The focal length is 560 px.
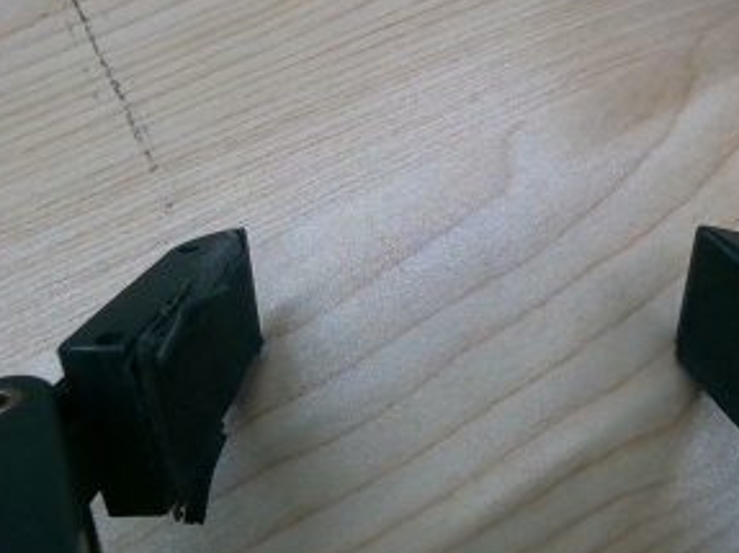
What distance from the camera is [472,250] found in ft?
0.363

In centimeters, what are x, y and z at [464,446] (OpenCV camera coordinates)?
(1.7, 2.9, 9.5)

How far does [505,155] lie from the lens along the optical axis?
119mm

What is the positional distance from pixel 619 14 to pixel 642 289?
0.075m

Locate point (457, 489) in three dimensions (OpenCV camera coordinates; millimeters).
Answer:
(15, 36, 92)

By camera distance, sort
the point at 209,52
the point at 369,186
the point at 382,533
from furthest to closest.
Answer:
the point at 209,52
the point at 369,186
the point at 382,533

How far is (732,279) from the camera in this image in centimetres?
7.1

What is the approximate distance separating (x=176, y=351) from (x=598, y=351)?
0.072m

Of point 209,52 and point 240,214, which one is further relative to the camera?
point 209,52

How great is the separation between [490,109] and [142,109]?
0.079 metres

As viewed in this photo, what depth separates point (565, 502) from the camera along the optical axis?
0.293 feet

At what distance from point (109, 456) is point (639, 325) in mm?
88

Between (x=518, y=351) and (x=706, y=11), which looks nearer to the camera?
(x=518, y=351)

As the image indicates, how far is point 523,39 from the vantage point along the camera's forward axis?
0.436 feet

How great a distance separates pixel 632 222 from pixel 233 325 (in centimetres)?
8.0

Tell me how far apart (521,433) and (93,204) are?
98mm

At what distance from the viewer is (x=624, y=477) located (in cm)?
9.0

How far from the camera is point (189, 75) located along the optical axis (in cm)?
13.7

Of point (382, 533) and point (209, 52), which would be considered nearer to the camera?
point (382, 533)

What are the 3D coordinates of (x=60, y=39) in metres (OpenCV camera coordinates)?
(-0.075, -0.058, 0.145)

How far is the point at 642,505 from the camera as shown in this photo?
88 millimetres

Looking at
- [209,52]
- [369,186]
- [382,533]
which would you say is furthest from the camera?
[209,52]

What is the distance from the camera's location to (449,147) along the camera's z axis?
12.1 cm
